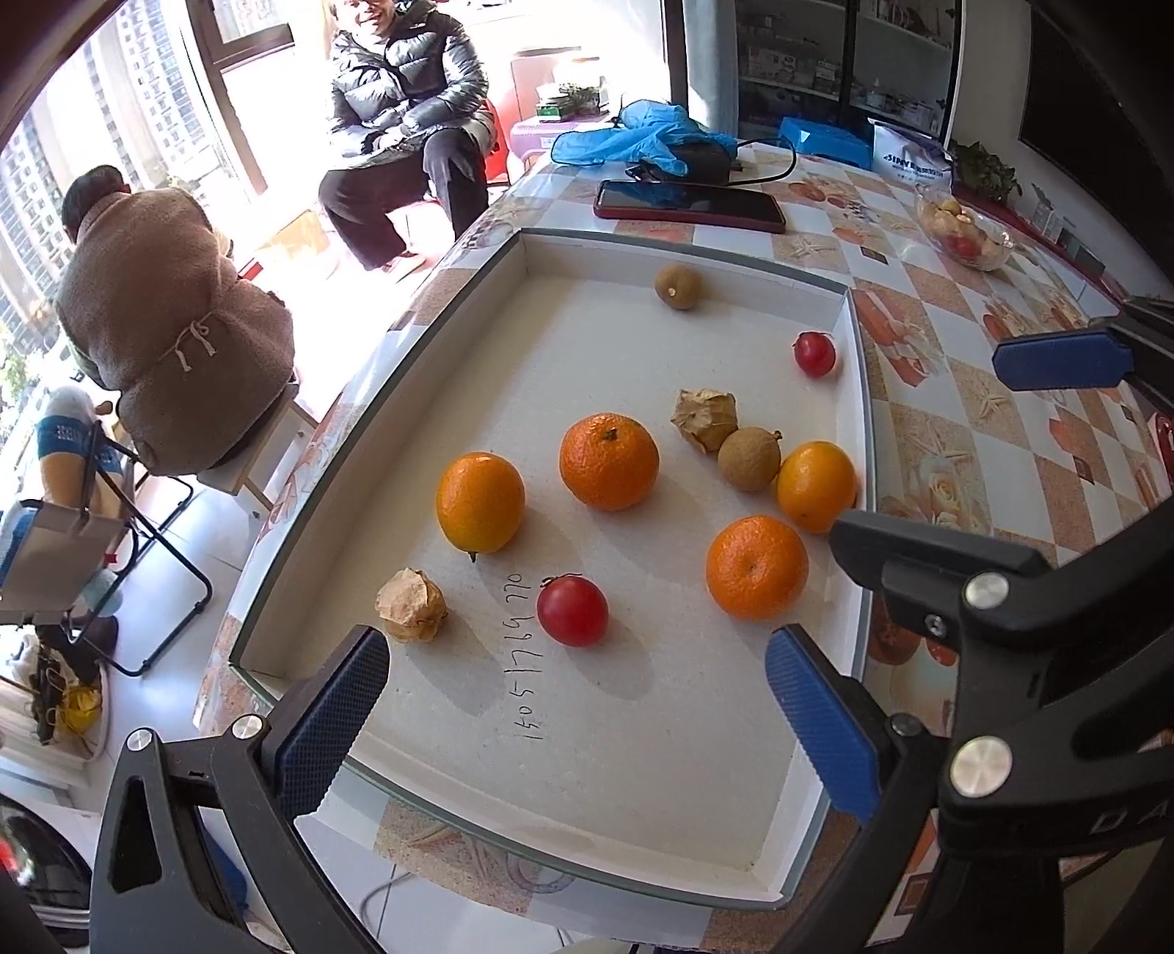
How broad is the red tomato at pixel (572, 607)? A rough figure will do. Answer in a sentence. I'd say 2 cm.
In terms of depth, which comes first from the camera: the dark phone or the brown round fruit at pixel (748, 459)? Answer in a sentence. I'd say the brown round fruit.
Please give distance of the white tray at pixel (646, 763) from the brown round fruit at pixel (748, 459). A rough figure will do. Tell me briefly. About 12 cm apart.
